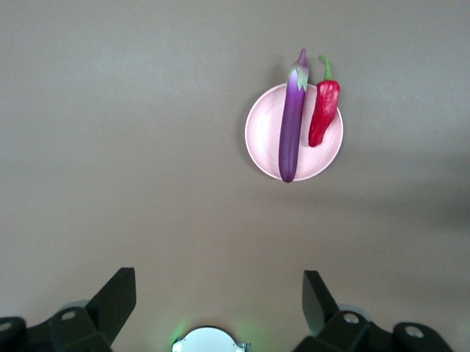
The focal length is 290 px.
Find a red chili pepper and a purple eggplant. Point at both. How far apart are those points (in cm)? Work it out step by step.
Red chili pepper: pixel (328, 88), depth ≈ 52.1 cm
Purple eggplant: pixel (289, 138), depth ≈ 55.0 cm
Gap across the image ≈ 11.1 cm
Depth gap = 55.0 − 52.1 = 2.9 cm
Straight-line distance = √(gap across the image² + depth gap²) = √(11.1² + 2.9²) = 11.5 cm
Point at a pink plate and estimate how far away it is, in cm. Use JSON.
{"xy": [265, 116], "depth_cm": 58.6}
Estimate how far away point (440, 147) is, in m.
0.60
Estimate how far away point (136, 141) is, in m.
0.62
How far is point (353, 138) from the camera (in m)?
0.60
